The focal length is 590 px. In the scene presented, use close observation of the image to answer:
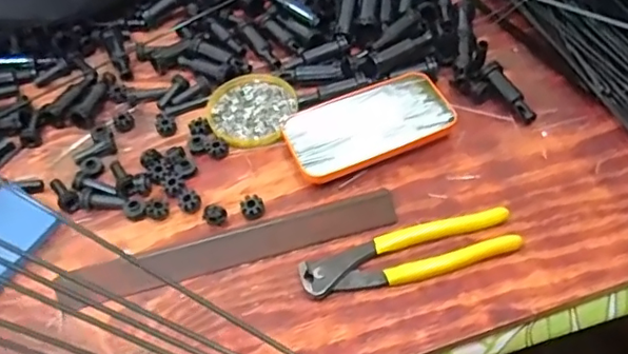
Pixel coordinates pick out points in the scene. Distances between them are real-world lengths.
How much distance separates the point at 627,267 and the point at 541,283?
0.068 m

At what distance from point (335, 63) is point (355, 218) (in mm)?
172

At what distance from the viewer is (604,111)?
0.521 metres

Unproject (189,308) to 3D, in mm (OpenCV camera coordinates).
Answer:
(-93, 98, 441)

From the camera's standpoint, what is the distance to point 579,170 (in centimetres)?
49.4

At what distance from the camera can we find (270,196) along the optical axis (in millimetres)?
503

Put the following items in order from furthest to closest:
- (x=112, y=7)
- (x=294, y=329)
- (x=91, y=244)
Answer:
(x=112, y=7) → (x=91, y=244) → (x=294, y=329)

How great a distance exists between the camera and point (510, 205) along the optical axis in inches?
18.68

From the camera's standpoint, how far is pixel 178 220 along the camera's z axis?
0.495 meters

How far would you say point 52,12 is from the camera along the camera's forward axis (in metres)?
0.617

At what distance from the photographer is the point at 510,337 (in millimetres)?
441

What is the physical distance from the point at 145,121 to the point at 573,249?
0.396 meters

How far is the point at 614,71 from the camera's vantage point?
20.90 inches

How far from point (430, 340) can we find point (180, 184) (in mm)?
242

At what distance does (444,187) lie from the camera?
49.3 centimetres

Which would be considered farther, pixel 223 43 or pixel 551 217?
pixel 223 43

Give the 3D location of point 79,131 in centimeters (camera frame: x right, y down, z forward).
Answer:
(-22.7, -4.4, 57.3)

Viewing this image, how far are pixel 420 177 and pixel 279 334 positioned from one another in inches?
7.02

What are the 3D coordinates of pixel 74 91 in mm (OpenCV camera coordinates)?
(-239, -86, 592)

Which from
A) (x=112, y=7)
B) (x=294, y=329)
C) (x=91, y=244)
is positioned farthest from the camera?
(x=112, y=7)

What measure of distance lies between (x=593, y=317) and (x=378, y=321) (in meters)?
0.169

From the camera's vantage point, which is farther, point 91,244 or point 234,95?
point 234,95

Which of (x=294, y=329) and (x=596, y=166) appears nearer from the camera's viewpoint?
(x=294, y=329)
